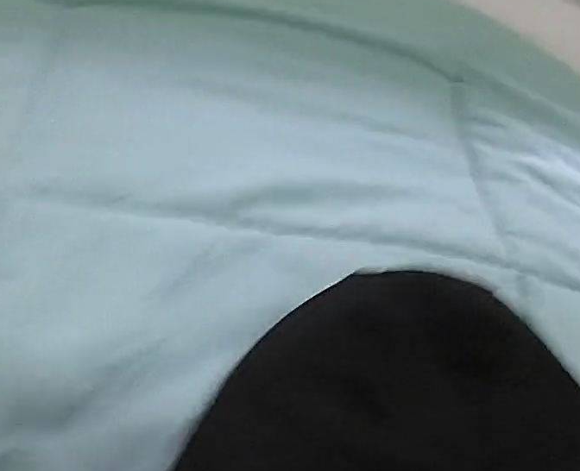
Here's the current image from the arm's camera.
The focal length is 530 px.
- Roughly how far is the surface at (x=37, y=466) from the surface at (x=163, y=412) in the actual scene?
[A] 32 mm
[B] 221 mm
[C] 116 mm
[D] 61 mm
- D
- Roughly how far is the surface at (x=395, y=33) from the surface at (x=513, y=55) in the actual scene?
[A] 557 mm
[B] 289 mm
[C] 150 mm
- C
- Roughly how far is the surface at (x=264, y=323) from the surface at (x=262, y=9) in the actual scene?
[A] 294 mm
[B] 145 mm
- A
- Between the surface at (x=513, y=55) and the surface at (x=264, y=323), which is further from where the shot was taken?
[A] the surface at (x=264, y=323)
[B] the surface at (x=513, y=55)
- B
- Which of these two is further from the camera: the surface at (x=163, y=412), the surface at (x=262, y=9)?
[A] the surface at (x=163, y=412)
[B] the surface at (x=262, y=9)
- B
